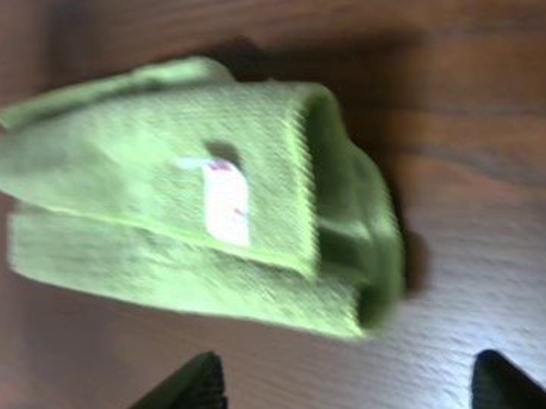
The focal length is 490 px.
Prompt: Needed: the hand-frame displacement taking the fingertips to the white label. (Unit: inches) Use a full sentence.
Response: To land the fingertips on the white label, translate the gripper 1.6 in left, 0.2 in up and 3.5 in forward.

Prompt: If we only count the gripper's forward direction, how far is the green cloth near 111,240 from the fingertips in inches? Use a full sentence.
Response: The forward distance from the fingertips along the gripper's axis to the green cloth near 111,240 is 6.1 in.

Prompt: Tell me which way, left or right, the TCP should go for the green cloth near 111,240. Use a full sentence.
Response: For alignment with the green cloth near 111,240, the direction of travel is left.

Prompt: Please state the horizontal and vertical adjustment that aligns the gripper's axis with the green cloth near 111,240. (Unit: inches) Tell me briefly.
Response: It's 4.8 in left and 2.0 in down.

